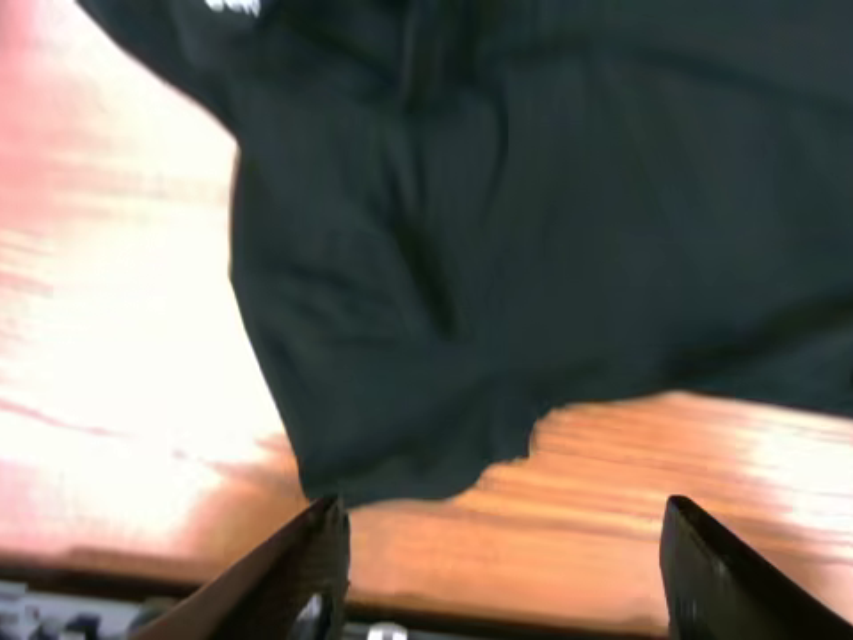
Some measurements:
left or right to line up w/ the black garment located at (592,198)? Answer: right
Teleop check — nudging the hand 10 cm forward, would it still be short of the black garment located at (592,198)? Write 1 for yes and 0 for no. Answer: 1
